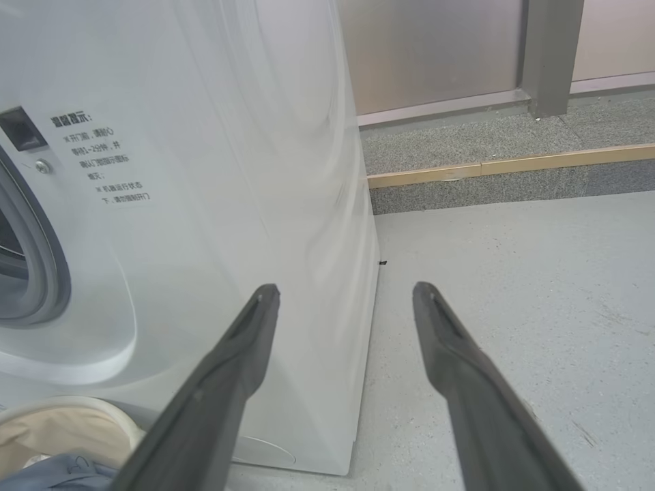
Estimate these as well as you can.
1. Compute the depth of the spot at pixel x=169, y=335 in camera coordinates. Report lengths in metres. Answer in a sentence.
The distance between the lens and the spot at pixel x=169, y=335 is 0.260 metres.
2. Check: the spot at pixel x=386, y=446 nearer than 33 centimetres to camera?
no
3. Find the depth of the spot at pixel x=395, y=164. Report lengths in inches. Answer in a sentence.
Seen from the camera, the spot at pixel x=395, y=164 lies at a depth of 33.7 inches.
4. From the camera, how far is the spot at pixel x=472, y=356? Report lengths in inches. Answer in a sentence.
The depth of the spot at pixel x=472, y=356 is 3.1 inches.
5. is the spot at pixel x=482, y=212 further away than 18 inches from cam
yes
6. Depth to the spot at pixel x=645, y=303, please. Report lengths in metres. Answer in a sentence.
From the lens, the spot at pixel x=645, y=303 is about 0.522 metres away.
